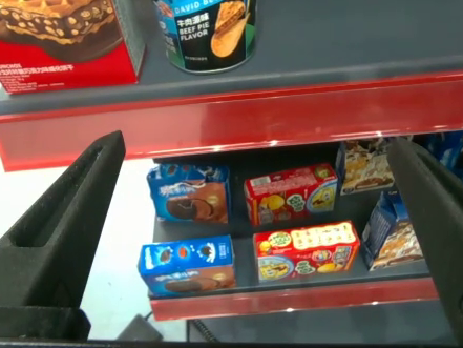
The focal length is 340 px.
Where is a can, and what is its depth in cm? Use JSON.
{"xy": [204, 0], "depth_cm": 20.7}
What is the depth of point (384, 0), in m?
0.289
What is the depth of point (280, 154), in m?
0.637
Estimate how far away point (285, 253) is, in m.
0.494
